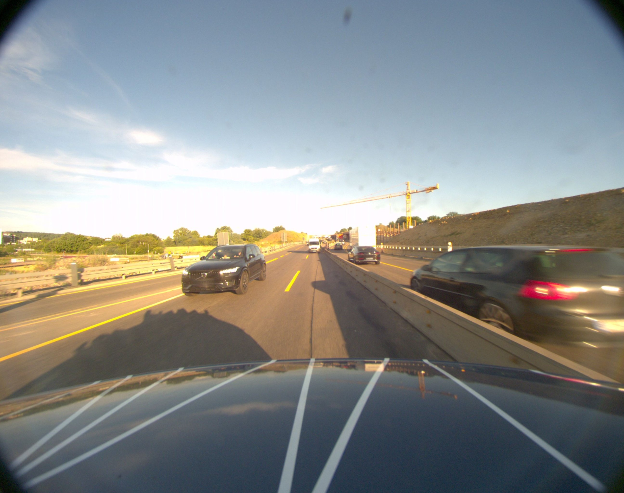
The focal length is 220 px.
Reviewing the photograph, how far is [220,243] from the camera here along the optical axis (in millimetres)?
25419

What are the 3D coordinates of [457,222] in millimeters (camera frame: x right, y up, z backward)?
(19908, 3629, -30352)

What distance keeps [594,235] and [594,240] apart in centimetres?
92

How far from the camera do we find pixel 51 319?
234 inches

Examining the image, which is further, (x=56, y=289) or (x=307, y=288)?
(x=56, y=289)

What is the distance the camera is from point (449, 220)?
109 feet

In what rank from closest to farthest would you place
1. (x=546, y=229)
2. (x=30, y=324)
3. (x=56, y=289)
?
(x=30, y=324) → (x=56, y=289) → (x=546, y=229)

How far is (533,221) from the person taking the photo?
62.8 ft

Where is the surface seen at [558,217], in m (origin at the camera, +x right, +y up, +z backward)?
(19.40, 2.46, -17.33)

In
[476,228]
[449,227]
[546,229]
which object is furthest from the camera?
[449,227]

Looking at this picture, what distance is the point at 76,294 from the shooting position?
958 centimetres

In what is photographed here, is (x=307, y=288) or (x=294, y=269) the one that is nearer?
(x=307, y=288)

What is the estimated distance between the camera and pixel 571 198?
18.6 meters

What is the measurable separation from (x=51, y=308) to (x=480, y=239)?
97.4ft

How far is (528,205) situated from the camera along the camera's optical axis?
2215cm

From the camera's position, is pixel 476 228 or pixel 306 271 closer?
pixel 306 271

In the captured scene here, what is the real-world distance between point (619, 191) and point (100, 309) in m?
29.7

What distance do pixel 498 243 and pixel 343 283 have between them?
712 inches

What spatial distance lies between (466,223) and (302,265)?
23009 mm

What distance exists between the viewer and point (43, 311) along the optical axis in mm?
6776

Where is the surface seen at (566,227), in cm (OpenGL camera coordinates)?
(1843, 158, -1594)

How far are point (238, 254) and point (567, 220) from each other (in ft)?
77.4

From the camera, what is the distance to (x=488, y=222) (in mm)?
24288
